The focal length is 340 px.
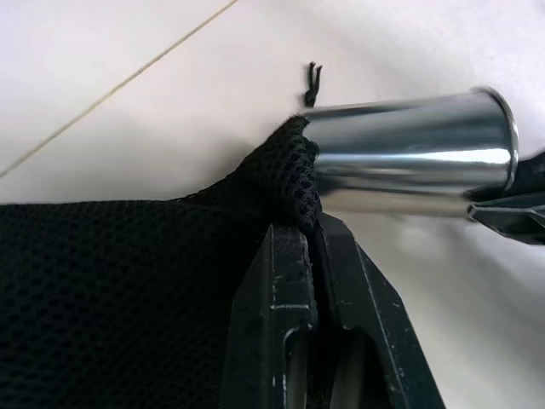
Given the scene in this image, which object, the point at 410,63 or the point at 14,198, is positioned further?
the point at 410,63

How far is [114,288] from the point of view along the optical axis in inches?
3.94

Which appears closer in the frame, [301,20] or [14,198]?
[14,198]

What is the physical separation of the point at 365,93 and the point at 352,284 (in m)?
0.178

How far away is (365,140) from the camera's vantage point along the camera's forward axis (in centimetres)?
12.3

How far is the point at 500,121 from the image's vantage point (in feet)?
0.400

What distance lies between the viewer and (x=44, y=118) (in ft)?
0.493

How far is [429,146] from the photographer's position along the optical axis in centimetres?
12.4

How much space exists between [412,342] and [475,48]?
0.962ft

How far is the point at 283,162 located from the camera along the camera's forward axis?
93 mm

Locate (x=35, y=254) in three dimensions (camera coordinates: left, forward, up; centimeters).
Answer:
(7.4, 10.4, -1.5)

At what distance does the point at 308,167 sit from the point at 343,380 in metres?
0.052

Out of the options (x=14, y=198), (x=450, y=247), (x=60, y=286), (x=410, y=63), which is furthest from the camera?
(x=410, y=63)

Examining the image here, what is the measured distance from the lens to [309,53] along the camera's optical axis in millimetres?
215

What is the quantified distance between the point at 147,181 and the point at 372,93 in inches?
5.90

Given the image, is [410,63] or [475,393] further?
[410,63]

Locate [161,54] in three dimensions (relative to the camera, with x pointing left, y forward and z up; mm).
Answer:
(61, 185, 84)

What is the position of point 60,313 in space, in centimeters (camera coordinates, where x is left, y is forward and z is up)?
(6.3, 9.9, -3.2)

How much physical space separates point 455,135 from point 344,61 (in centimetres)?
12.1

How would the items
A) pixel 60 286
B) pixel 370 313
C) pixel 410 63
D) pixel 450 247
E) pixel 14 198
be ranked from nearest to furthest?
pixel 370 313
pixel 60 286
pixel 14 198
pixel 450 247
pixel 410 63

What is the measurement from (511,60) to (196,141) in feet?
0.894

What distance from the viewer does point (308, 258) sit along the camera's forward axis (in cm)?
6.9

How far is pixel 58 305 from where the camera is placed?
9.9cm
